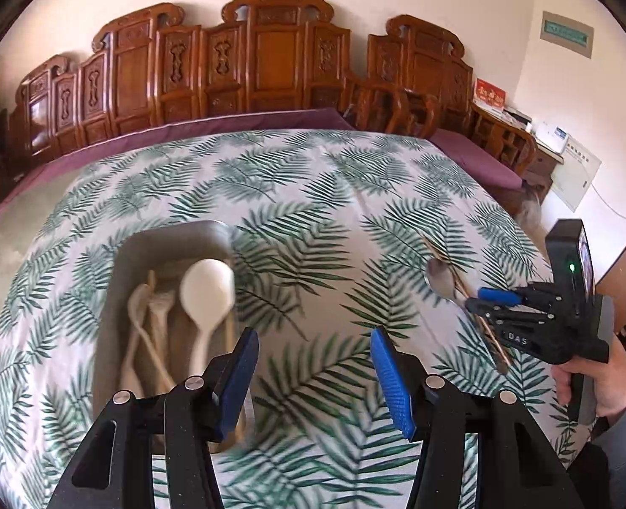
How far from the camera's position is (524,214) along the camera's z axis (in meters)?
1.24

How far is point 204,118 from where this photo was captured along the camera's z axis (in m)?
0.98

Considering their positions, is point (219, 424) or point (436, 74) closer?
point (219, 424)

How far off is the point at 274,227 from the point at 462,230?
291 mm

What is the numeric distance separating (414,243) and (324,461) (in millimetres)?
282

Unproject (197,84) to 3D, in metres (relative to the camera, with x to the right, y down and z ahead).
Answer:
(-0.530, -0.788, 0.922)

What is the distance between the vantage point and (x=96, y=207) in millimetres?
339

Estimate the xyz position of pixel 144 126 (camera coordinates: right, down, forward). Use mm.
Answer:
(-815, -629, 952)

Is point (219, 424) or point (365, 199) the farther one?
point (365, 199)

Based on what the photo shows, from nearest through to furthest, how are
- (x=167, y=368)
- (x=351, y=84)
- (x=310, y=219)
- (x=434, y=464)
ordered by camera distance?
(x=434, y=464) → (x=167, y=368) → (x=310, y=219) → (x=351, y=84)

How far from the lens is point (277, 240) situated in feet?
1.00

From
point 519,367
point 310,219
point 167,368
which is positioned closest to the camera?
point 167,368

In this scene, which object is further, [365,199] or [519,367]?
[365,199]

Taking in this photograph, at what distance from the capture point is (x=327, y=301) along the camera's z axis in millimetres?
255

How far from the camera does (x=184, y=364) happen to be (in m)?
0.19

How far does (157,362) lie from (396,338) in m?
0.22

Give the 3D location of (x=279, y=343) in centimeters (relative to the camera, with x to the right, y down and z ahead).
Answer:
(-3.0, 7.8, 21.9)

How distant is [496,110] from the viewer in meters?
1.19

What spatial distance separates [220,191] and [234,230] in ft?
0.34

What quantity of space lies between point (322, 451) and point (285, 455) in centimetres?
2.8

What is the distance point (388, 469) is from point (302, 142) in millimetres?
571

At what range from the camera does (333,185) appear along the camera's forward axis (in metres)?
0.41

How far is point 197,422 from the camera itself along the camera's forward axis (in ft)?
0.19
